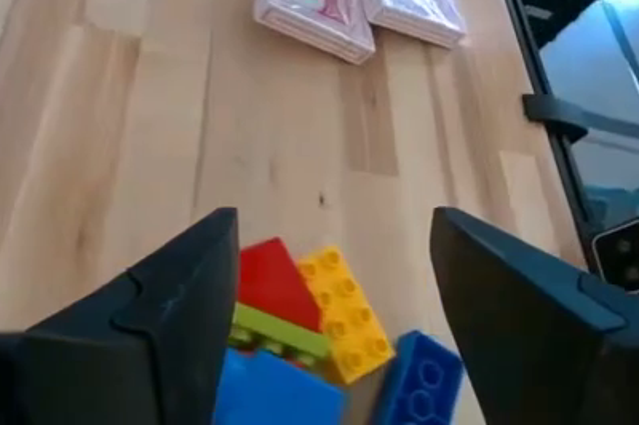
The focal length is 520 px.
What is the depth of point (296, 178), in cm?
31.7
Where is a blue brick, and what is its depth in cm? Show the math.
Pixel: (425, 371)
Edges: (387, 375), (458, 394)
Size in pixels = sqrt((458 - 387)**2 + (394 - 375)**2) = 73 px
Real size ~ 3.6 cm
Depth = focal length * real size / size in pixels = 520 * 3.6 / 73 = 25.6 cm
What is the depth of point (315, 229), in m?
0.304
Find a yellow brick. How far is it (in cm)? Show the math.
Pixel: (361, 350)
Edges: (315, 254), (368, 371)
Size in pixels = sqrt((368 - 315)**2 + (371 - 254)**2) = 128 px
Real size ~ 6.2 cm
Depth = focal length * real size / size in pixels = 520 * 6.2 / 128 = 25.2 cm
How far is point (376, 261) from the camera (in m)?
0.306
